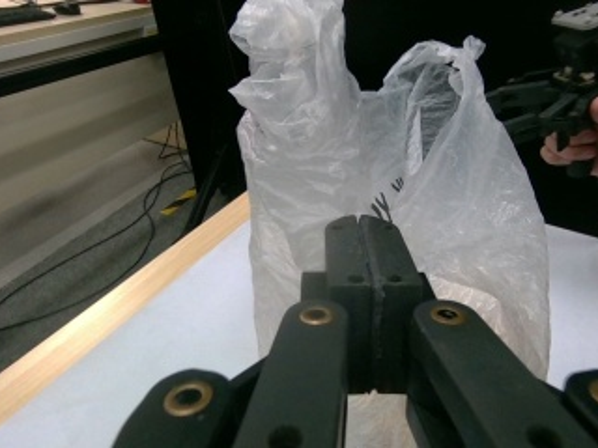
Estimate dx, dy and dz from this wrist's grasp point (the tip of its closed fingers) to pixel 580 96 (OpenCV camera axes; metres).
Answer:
(0.237, -0.123, 0.236)

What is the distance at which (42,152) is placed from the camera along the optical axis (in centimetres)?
146.0

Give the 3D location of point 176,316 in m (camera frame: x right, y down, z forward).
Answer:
(-0.132, 0.100, 0.446)

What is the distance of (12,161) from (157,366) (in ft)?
4.315

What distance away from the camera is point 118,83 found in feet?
5.446

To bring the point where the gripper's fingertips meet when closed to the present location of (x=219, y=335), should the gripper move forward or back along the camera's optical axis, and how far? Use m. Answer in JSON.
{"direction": "forward", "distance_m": 0.312}

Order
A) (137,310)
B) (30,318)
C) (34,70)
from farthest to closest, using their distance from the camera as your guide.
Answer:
(30,318)
(34,70)
(137,310)

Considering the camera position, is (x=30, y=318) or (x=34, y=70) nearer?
(x=34, y=70)

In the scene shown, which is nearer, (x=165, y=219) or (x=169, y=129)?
(x=165, y=219)

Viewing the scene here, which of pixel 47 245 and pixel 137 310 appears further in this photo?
pixel 47 245

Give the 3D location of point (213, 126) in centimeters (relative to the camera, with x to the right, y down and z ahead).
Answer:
(-32.7, -38.0, 159.0)

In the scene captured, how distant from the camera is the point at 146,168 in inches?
83.12

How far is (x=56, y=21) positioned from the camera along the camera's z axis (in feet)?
4.533

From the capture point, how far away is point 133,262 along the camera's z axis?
157.3 centimetres

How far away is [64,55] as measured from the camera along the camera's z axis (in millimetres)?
1350

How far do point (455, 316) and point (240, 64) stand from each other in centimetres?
142.5

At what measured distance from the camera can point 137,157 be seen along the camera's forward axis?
2131mm

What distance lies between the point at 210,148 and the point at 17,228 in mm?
805

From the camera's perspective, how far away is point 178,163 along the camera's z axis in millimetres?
2187

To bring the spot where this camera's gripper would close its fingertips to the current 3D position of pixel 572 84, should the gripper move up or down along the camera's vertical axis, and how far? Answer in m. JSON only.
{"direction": "up", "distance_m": 0.133}

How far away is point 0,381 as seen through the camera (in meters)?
0.409

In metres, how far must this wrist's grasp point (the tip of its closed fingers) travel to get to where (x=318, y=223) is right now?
0.048

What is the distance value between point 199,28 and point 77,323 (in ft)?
3.705

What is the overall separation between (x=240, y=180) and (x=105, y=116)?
58.1cm

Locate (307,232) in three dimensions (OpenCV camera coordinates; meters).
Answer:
(0.004, 0.003, 0.161)

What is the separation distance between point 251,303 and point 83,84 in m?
1.436

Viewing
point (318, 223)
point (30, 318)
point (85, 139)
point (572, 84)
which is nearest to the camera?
point (318, 223)
